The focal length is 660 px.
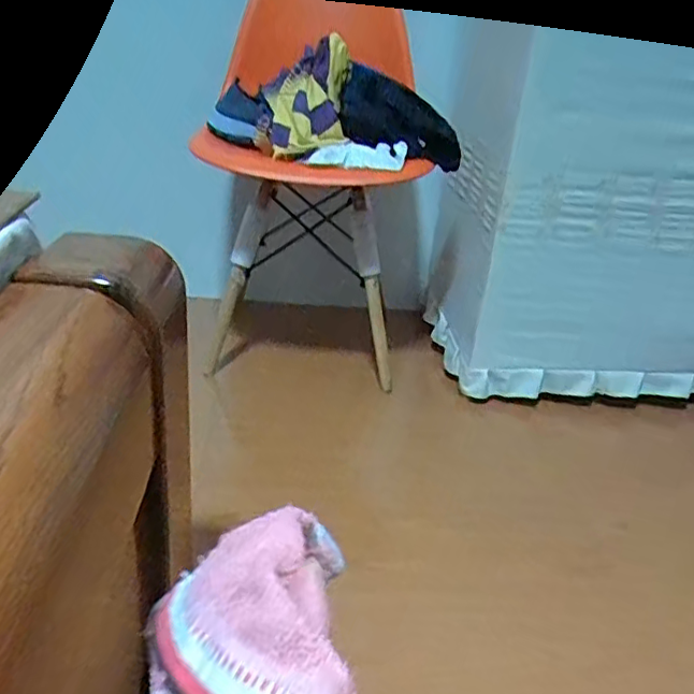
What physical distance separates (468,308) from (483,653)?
0.848 metres

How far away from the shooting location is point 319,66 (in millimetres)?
1265

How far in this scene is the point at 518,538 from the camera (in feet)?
3.099

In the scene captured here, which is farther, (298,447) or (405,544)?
(298,447)

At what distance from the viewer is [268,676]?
0.599 feet

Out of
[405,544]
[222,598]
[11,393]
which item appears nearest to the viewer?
[222,598]

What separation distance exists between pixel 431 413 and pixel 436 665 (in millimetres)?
552

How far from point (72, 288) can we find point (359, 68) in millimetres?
1001

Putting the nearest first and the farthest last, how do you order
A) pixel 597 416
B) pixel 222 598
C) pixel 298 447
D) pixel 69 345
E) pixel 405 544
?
pixel 222 598 < pixel 69 345 < pixel 405 544 < pixel 298 447 < pixel 597 416

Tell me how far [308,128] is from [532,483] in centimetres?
73.5

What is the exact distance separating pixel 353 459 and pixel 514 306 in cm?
51.9

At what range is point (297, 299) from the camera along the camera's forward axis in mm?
1565

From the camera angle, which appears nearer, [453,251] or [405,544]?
[405,544]

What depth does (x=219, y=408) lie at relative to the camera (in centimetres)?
134.6

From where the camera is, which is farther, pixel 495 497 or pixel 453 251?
pixel 453 251

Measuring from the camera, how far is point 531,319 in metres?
1.334

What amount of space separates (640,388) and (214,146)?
0.964 metres

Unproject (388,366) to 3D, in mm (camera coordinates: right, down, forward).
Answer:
(87, 42, 1387)

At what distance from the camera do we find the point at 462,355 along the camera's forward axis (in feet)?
4.472

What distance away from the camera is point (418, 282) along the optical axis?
1705 mm

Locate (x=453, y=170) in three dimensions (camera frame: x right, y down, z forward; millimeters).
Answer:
(216, -357, 1333)

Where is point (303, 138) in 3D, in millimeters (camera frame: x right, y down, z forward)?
(-80, -385, 1214)

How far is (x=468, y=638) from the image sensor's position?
0.792m
